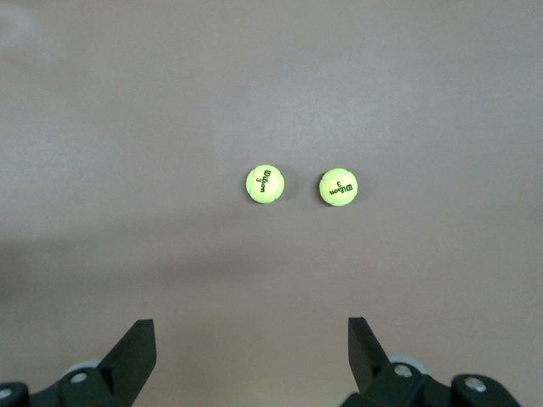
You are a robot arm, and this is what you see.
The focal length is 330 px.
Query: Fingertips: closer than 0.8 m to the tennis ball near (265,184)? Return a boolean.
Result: True
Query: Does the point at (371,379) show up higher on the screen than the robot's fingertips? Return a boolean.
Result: False
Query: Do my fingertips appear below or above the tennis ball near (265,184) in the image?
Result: Below
